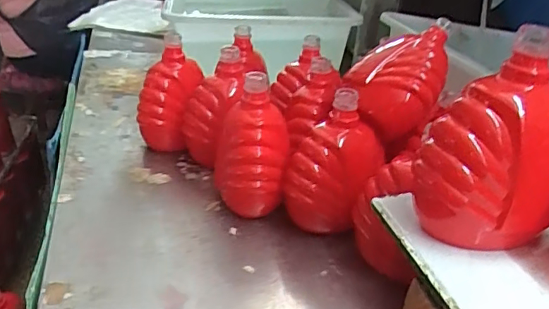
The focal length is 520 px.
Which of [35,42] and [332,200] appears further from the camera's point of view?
[35,42]

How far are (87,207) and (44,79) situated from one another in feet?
4.18

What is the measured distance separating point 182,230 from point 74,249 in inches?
4.87

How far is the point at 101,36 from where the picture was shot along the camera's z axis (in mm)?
1456

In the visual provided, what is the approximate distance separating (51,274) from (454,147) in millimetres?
423

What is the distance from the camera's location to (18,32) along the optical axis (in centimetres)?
159.6

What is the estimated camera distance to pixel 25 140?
5.249 feet

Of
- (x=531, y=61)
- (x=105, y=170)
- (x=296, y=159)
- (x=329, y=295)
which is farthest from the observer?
(x=105, y=170)

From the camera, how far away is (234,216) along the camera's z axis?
661 millimetres

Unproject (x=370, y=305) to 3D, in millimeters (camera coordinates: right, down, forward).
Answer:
(99, 155, 536)

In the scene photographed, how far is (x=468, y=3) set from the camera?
39.95 inches

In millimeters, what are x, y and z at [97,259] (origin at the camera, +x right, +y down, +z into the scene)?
(-198, 117, 578)

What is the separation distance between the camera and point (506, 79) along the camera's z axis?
1.237ft

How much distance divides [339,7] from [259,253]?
2.444ft

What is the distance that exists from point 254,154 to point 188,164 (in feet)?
0.70

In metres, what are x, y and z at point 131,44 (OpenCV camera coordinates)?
(-0.384, -0.295, 1.395)

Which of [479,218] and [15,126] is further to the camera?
[15,126]

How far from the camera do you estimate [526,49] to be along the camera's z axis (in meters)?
0.37

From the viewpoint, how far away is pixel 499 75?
379 mm

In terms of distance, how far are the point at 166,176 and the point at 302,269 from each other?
277 mm

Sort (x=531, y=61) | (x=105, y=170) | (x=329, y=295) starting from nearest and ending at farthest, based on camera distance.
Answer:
(x=531, y=61), (x=329, y=295), (x=105, y=170)

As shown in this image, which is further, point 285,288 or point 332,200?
point 332,200

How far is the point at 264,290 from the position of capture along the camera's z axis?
21.45 inches
